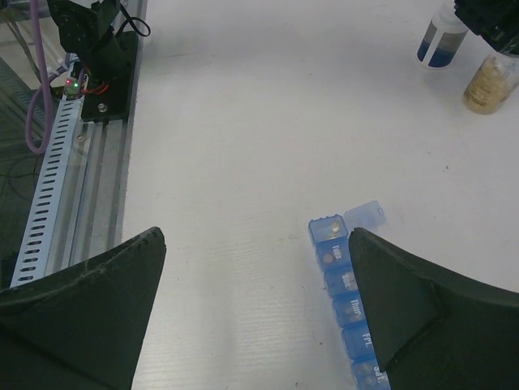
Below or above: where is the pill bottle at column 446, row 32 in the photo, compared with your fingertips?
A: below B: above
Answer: B: above
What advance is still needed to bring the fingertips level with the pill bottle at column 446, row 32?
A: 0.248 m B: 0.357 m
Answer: B: 0.357 m
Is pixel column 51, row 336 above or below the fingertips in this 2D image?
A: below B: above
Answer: A: below
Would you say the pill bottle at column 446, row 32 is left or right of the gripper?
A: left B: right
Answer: B: right
